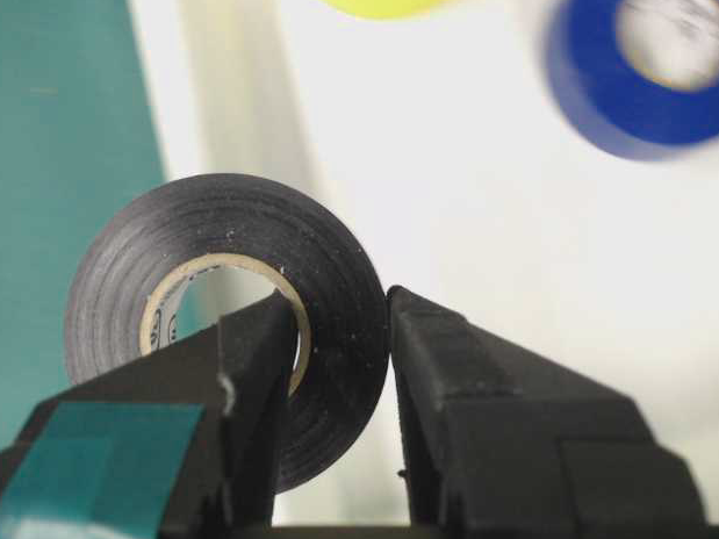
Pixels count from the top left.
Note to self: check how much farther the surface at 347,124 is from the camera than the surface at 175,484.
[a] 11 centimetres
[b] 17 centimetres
[b] 17 centimetres
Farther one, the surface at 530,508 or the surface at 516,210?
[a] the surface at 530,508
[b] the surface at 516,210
[b] the surface at 516,210
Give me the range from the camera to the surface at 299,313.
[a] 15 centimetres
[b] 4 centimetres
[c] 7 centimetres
[a] 15 centimetres
